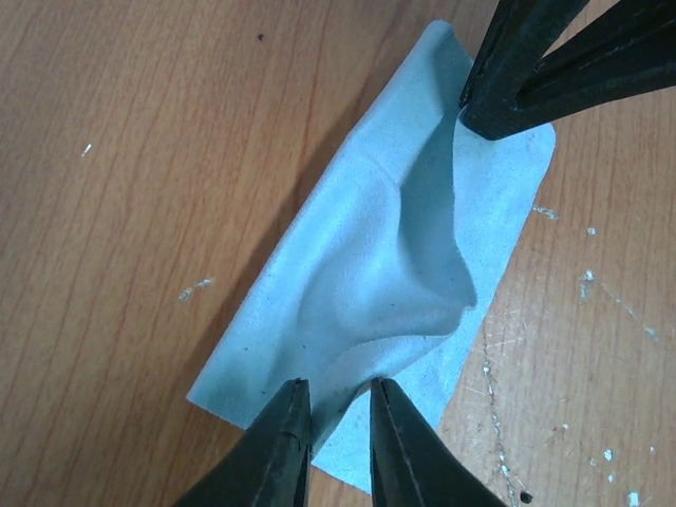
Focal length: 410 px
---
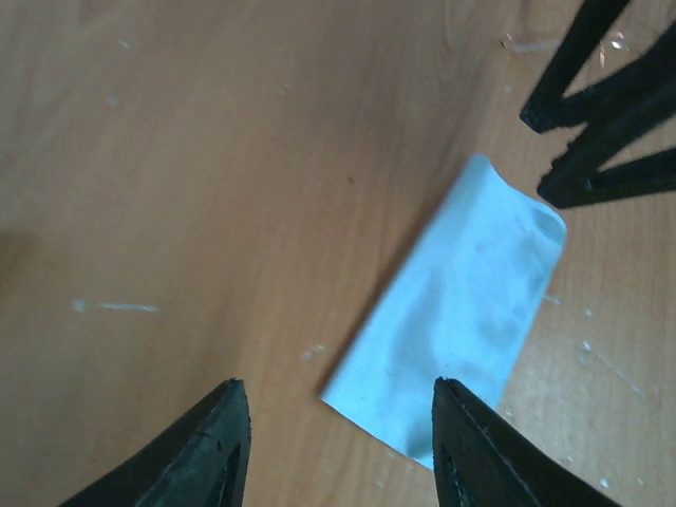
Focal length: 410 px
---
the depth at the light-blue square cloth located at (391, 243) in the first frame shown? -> 12.5 cm
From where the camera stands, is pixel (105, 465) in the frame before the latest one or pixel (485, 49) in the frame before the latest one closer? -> pixel (105, 465) in the frame before the latest one
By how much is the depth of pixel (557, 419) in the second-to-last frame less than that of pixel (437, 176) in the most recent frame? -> 8.5 cm
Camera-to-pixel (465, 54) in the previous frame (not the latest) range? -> 14.5 cm
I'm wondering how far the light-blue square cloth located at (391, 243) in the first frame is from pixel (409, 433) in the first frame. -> 6.7 cm
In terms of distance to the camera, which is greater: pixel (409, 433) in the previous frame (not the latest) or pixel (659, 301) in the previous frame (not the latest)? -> pixel (659, 301) in the previous frame (not the latest)
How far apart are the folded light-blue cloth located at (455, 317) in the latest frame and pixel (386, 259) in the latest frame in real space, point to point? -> 4.2 cm
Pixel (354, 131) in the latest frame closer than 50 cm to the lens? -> yep
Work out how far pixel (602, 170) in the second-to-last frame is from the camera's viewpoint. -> 15.2 cm
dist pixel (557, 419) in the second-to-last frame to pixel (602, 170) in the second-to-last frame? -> 9.1 cm
